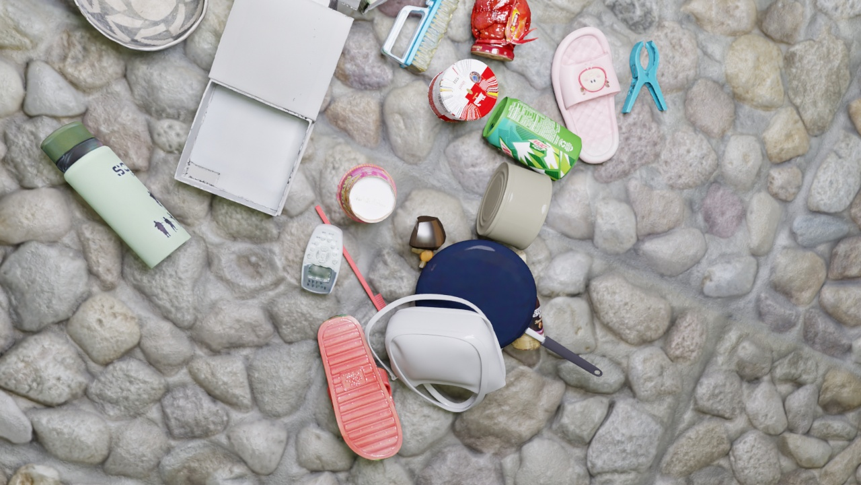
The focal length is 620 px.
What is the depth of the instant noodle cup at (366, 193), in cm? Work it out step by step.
Edge pixels: (336, 193), (396, 193)
True size across the view: about 9.3 cm
Size in pixels = 396 - 336 = 60 px
Depth = focal length * true size / size in pixels = 620 * 9.3 / 60 = 96.1 cm
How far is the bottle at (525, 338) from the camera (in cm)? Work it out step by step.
Edge pixels: (523, 251), (523, 350)
True size across the view: about 17.0 cm
Size in pixels = 350 - 251 = 99 px
Depth = focal length * true size / size in pixels = 620 * 17.0 / 99 = 106.5 cm
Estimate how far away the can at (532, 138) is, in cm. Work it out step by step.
Edge pixels: (490, 113), (574, 164)
True size across the view: about 15.8 cm
Size in pixels = sqrt((574 - 490)^2 + (164 - 113)^2) = 98 px
Depth = focal length * true size / size in pixels = 620 * 15.8 / 98 = 100.0 cm
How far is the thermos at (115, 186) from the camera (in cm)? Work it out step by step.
Edge pixels: (55, 129), (172, 252)
True size across the view: about 25.0 cm
Size in pixels = sqrt((172 - 55)^2 + (252 - 129)^2) = 170 px
Depth = focal length * true size / size in pixels = 620 * 25.0 / 170 = 91.2 cm
